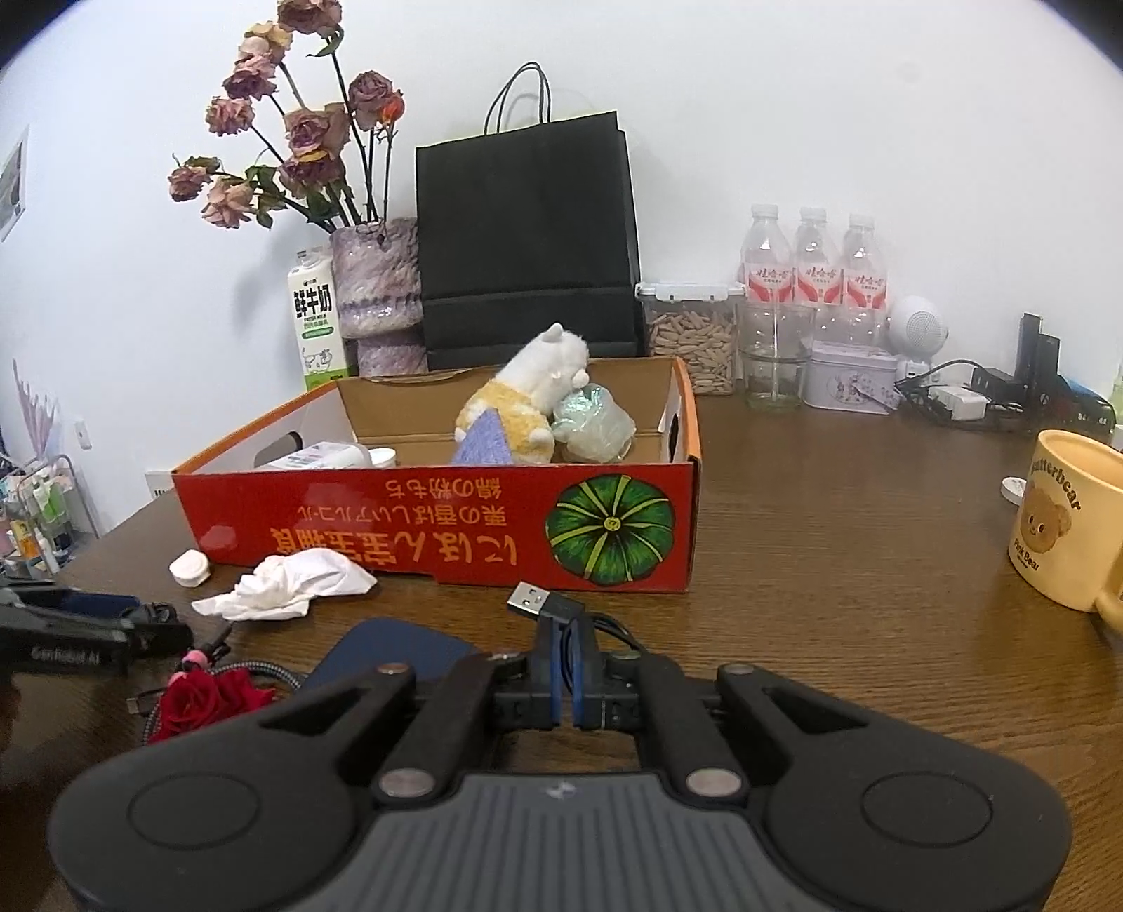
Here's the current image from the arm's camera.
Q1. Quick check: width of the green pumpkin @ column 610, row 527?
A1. 5.7 cm.

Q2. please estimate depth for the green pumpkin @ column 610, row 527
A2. 23.7 cm.

